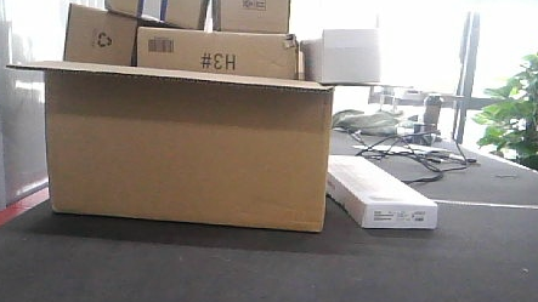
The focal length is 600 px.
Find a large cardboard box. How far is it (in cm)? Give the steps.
Position in the image: (147, 143)
Edge pixels: (46, 135), (327, 157)
Size in pixels = sqrt((327 - 46)^2 + (157 - 135)^2) = 282 px
True size ≈ 44.0 cm
Distance = focal length * true size / size in pixels = 600 * 44.0 / 282 = 93.6 cm
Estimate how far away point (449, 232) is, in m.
1.067
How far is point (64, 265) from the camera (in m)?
0.761
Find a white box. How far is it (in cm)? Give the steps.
Position in the image: (346, 53)
Edge pixels: (340, 29), (340, 83)
Size in pixels = 83 - 29 = 54 px
True size ≈ 7.3 cm
Distance = focal length * true size / size in pixels = 600 * 7.3 / 54 = 81.1 cm
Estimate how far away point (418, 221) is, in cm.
106.1
